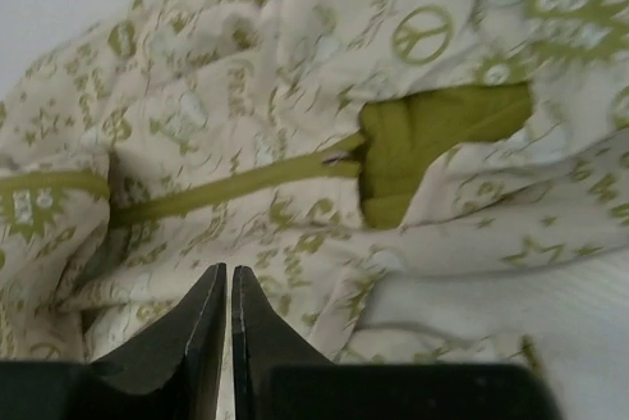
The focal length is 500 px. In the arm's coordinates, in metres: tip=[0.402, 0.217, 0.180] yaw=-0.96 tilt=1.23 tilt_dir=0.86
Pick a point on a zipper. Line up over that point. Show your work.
Zipper: pixel (225, 188)
Where the gripper would land: (409, 314)
Offset right in the picture ≈ -0.100 m
Offset up in the picture ≈ 0.081 m
Picture right, in the arm's axes = (cos(yaw), sin(yaw)) = (cos(-0.96), sin(-0.96)) = (0.574, -0.819)
Picture up, in the arm's axes = (-sin(yaw), cos(yaw)) = (0.819, 0.574)
Move = offset right × picture right + offset up × picture up = -0.100 × (0.574, -0.819) + 0.081 × (0.819, 0.574) = (0.009, 0.128) m
Goal = tip + move = (0.402, 0.217) + (0.009, 0.128) = (0.411, 0.345) m
Distance to move = √(0.009² + 0.128²) = 0.128 m
Lined up before the move (within 0.02 m)? 0.128 ≥ 0.02, so no
